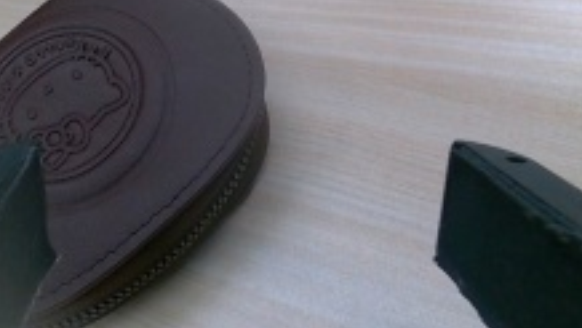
[request] The spot at column 340, row 156 — depth? I need it in centimetres.
[reply] 17.0cm
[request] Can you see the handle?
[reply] No
[request] is there a brown pouch here
[reply] Yes
[request] Which has the larger distance to the camera, the spot at column 329, row 164 or the spot at column 206, row 196?
[reply] The spot at column 329, row 164
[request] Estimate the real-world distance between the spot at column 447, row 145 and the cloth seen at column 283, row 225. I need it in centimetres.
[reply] I can't spot any cloth.
